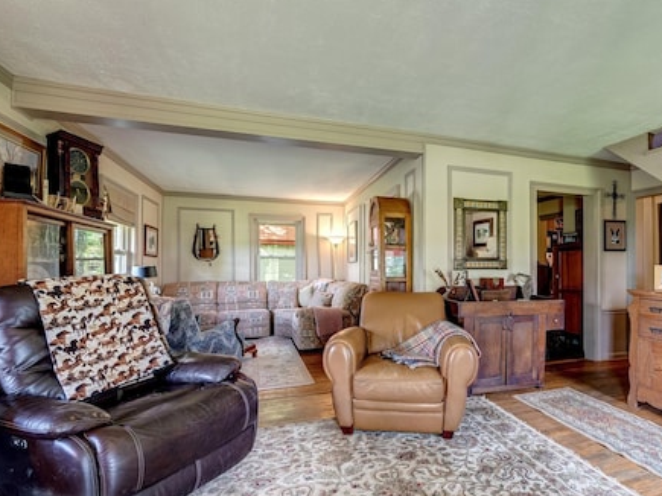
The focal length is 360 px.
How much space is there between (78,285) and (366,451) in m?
1.92

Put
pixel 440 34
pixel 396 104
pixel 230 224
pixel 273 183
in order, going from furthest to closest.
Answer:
pixel 230 224
pixel 273 183
pixel 396 104
pixel 440 34

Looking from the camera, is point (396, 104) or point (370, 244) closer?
point (396, 104)

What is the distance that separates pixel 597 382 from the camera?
3098 millimetres

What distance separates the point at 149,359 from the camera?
230 cm

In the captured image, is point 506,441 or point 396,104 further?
point 396,104

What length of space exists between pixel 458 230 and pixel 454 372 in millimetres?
1871

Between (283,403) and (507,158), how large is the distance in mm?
3420

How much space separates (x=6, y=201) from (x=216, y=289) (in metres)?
4.12

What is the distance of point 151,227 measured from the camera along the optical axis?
6.30 meters

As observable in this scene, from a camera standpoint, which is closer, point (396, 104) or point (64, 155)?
point (396, 104)

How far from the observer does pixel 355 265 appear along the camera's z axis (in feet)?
20.4

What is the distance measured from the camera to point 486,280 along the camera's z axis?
3.40 meters

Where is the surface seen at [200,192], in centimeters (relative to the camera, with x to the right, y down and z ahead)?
(-222, -96, 698)

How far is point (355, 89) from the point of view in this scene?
2732 millimetres

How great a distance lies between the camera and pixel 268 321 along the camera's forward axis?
20.2 feet

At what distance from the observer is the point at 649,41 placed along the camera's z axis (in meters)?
1.82

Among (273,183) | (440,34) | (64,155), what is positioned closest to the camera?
(440,34)

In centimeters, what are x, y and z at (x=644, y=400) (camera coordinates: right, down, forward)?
(253, 123, 241)

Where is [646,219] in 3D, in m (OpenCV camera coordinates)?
(4.02, -0.37, 3.92)

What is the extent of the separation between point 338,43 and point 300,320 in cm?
385

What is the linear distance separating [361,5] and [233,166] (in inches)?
141

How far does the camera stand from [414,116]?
3.15 m
